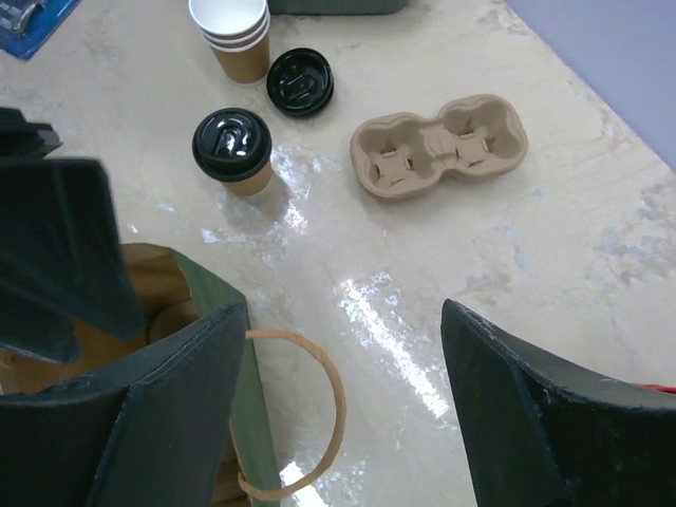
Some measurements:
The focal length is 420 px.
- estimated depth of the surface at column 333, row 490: 474 mm
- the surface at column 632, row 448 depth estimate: 52 mm
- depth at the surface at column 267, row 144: 462 mm
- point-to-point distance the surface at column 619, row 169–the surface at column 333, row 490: 563 mm
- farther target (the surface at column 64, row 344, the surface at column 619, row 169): the surface at column 619, row 169
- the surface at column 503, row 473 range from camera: 91 mm
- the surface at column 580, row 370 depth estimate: 85 mm
